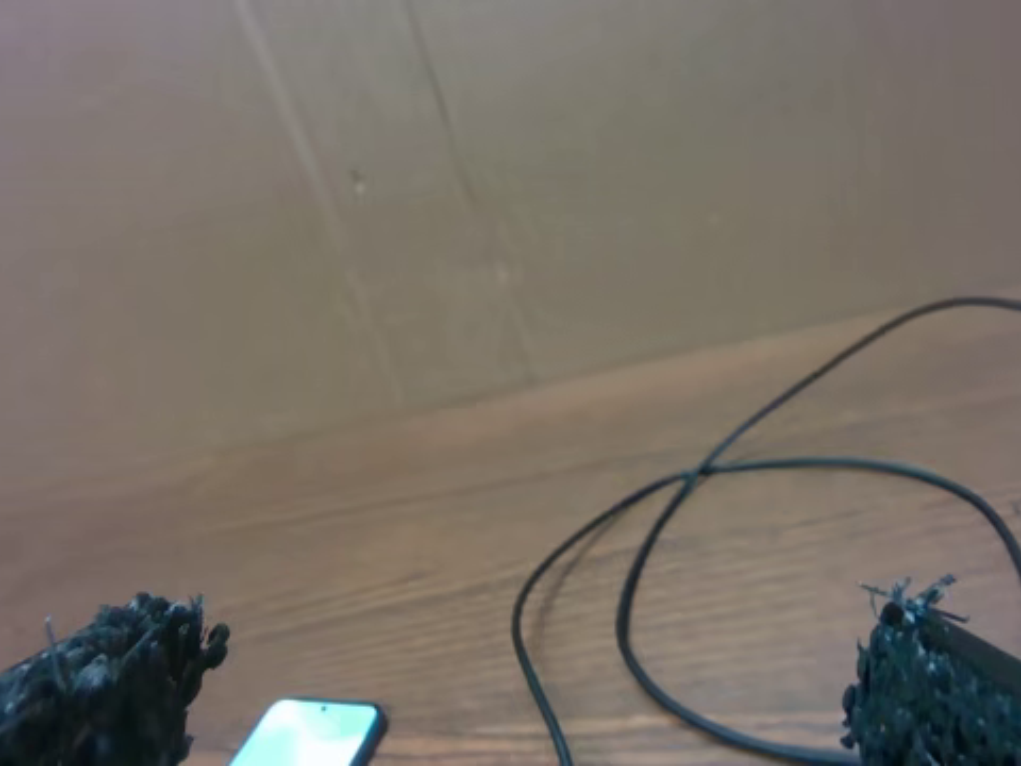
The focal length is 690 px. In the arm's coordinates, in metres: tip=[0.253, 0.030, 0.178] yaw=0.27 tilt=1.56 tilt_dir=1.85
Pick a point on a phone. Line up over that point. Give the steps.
Phone: pixel (313, 733)
Spot straight below the gripper: below the image
Offset right in the image ≈ -0.180 m
Offset up in the image ≈ 0.165 m
Image right, in the arm's axes = (cos(yaw), sin(yaw)) = (cos(0.27), sin(0.27)) = (0.964, 0.267)
Image up, in the arm's axes = (-sin(yaw), cos(yaw)) = (-0.267, 0.964)
Move = offset right × image right + offset up × image up = -0.180 × (0.964, 0.267) + 0.165 × (-0.267, 0.964) = (-0.218, 0.111) m
Goal = tip + move = (0.253, 0.030) + (-0.218, 0.111) = (0.035, 0.141) m
Distance to move = √((-0.218)² + 0.111²) = 0.245 m
Lined up before moving (within 0.02 m)? 0.245 ≥ 0.02, so no
